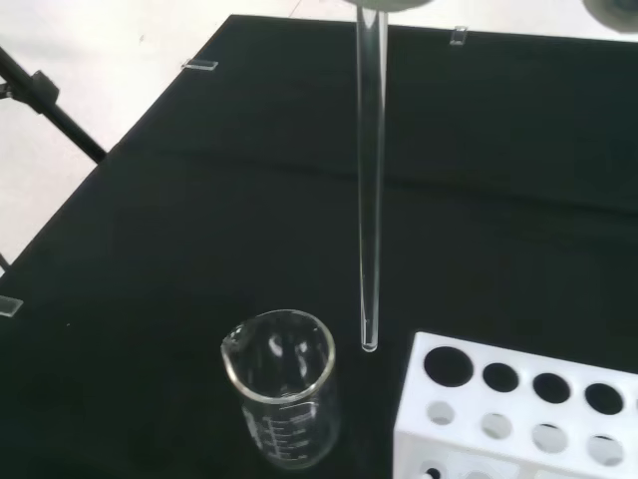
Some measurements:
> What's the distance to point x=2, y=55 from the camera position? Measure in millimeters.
635 mm
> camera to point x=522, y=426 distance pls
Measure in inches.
13.6 in
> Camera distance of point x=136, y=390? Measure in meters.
0.481 m
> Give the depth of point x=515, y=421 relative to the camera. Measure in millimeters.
347 mm
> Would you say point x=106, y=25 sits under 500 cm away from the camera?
yes
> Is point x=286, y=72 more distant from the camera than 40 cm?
yes
